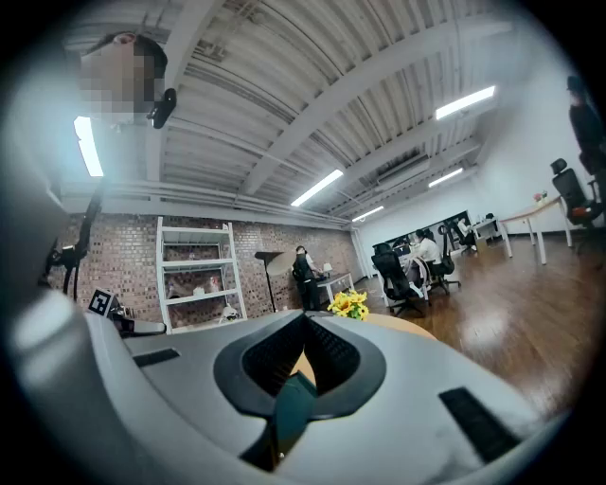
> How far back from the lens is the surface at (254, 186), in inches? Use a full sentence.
The estimated depth of the surface at (254, 186) from the camera is 97.9 in.
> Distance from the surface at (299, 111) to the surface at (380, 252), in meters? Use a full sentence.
The surface at (299, 111) lies at a distance from the surface at (380, 252) of about 2.265 m.
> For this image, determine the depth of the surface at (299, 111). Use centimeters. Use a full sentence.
The estimated depth of the surface at (299, 111) from the camera is 154.7 cm.
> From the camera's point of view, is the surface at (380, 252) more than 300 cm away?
No.
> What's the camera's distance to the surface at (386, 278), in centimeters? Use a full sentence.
The z-distance from the camera to the surface at (386, 278) is 186.8 cm.
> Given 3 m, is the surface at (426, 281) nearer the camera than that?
Yes.
